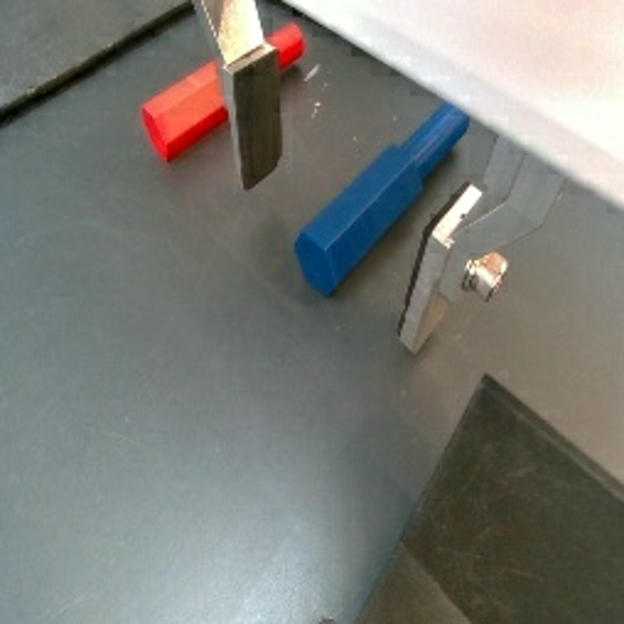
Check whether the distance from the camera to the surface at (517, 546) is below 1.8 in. no
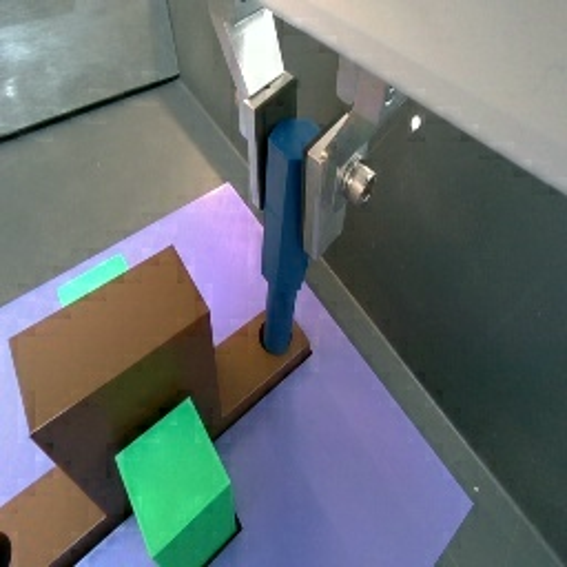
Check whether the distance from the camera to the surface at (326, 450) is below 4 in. no
